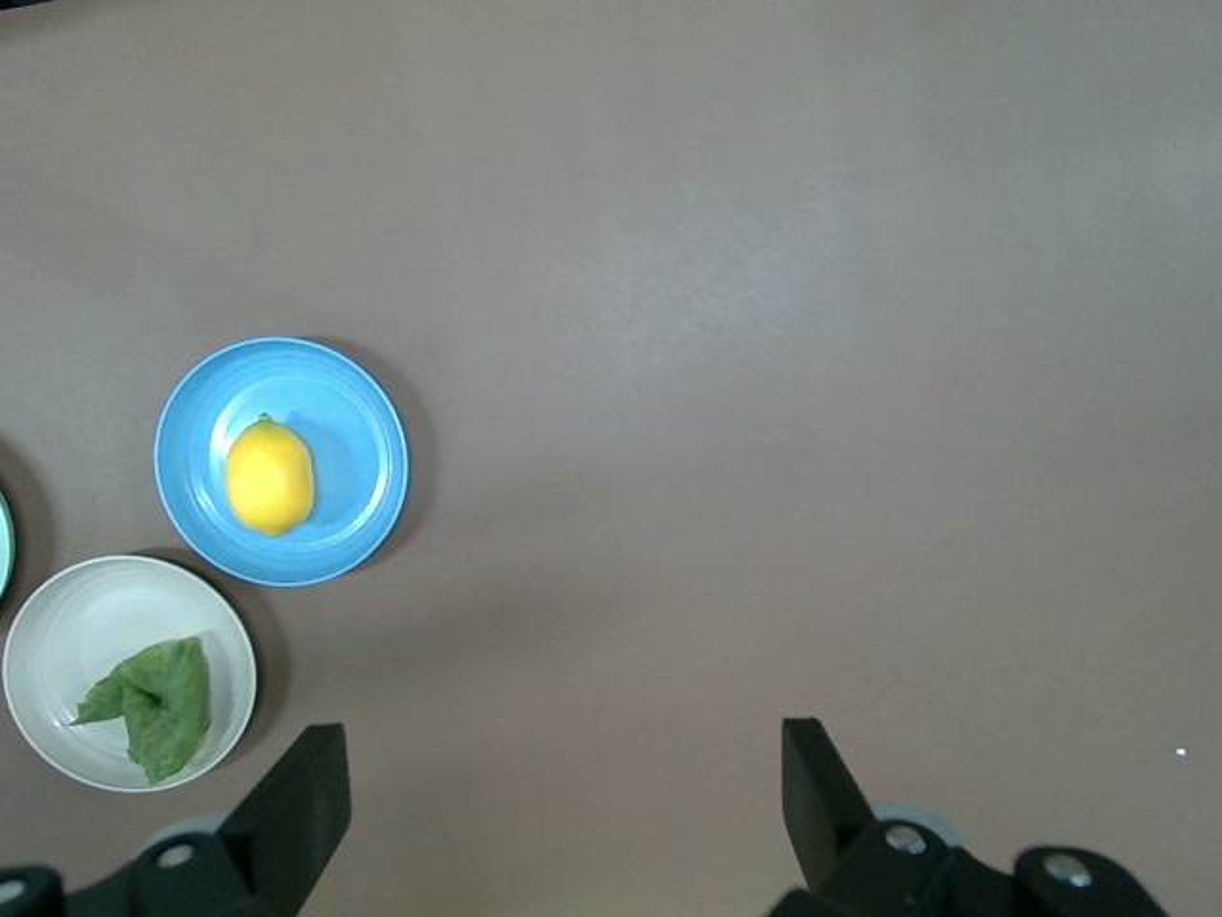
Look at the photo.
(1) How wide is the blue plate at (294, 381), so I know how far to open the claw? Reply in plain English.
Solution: The blue plate at (294, 381): about 196 millimetres.
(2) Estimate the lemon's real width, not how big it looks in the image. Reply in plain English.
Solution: Something like 74 millimetres.
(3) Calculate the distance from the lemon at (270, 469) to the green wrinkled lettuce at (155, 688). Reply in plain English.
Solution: Roughly 218 millimetres.
